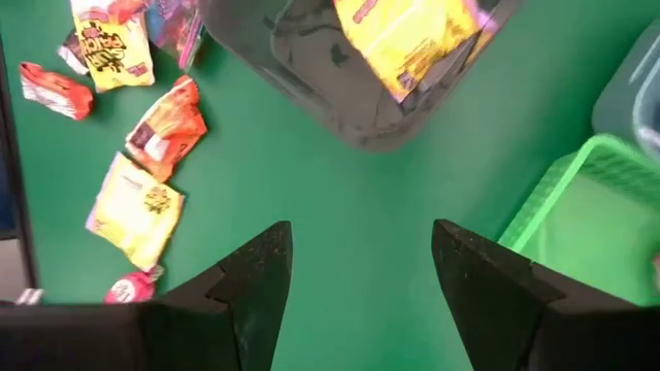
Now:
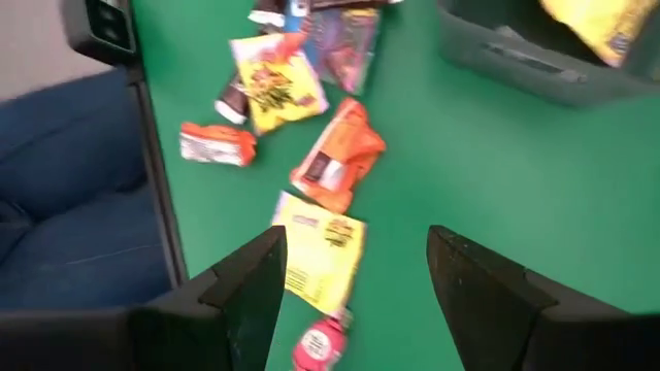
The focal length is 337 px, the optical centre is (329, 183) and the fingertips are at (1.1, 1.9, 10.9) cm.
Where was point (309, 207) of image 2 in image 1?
[137, 171]
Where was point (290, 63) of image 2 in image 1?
[127, 26]
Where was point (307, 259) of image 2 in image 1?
[127, 218]
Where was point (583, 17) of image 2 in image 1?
[376, 47]
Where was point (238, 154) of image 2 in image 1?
[72, 107]
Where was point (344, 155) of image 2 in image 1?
[166, 131]
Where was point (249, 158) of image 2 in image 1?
[83, 113]
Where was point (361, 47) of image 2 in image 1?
[193, 28]
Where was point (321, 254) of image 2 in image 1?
[139, 216]
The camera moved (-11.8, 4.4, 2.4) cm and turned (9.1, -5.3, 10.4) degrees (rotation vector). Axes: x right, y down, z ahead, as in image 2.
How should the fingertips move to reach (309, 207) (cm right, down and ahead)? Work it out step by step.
Same point in image 1: (137, 171)
Lens distortion: small
Without the rotation = (137, 171) rotated by (-9.1, 5.3, -10.4) degrees = (179, 255)
Disparity in x = 179 - 309 = -130 px
Pixels from centre = 179 - 329 = -150 px
Depth = (focal length · move right - pixels from centre · move ahead) / disparity = (337 · (-11.8) - (-150) · 2.4) / (-130) = (-3976.6 - (-360)) / (-130) = -3616.6 / (-130) = 27.8 cm
Right of the camera = (x - centre x) · depth / focal length = (309 - 329) · 27.8 / 337 = -1.6 cm
Down from the camera = (y - centre y) · depth / focal length = (207 - 183) · 27.8 / 337 = 2.0 cm
From the fingertips = (right, down, depth) - fingertips = (-1.6, 2.0, 27.8) - (1.1, 1.9, 10.9) = (-2.7, 0.1, 16.9) cm
If I closed now, would that point be between the fingertips? no
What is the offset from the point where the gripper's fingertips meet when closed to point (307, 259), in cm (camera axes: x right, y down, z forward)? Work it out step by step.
Same point in image 1: (127, 218)
Lens distortion: small
Without the rotation = (127, 218) rotated by (-9.1, 5.3, -10.4) degrees = (175, 303)
Disparity in x = 175 - 307 = -132 px
Pixels from centre = 175 - 329 = -154 px
Depth = (focal length · move right - pixels from centre · move ahead) / disparity = (337 · (-11.8) - (-154) · 2.4) / (-132) = (-3976.6 - (-369.6)) / (-132) = -3607 / (-132) = 27.3 cm
Right of the camera = (x - centre x) · depth / focal length = (307 - 329) · 27.3 / 337 = -1.8 cm
Down from the camera = (y - centre y) · depth / focal length = (259 - 183) · 27.3 / 337 = 6.2 cm
From the fingertips = (right, down, depth) - fingertips = (-1.8, 6.2, 27.3) - (1.1, 1.9, 10.9) = (-2.9, 4.3, 16.4) cm
If I closed now, would that point be between the fingertips? no
